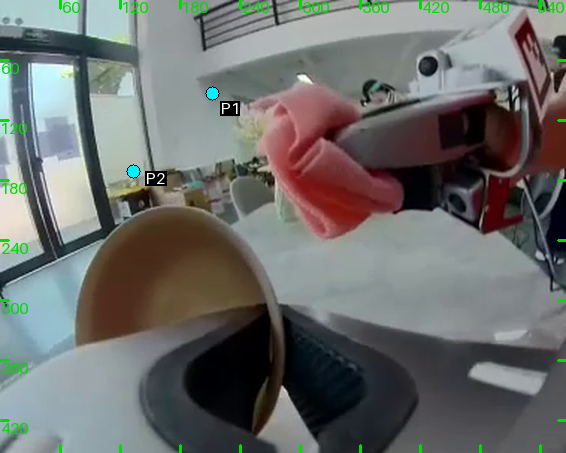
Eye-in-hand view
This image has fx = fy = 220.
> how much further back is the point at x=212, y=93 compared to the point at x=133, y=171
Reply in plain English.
Seen from the camera, the point at x=212, y=93 lies further off than the point at x=133, y=171 by about 3.2 feet.
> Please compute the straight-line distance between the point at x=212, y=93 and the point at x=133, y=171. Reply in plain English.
Going straight from the point at x=212, y=93 to the point at x=133, y=171 covers 7.2 feet.
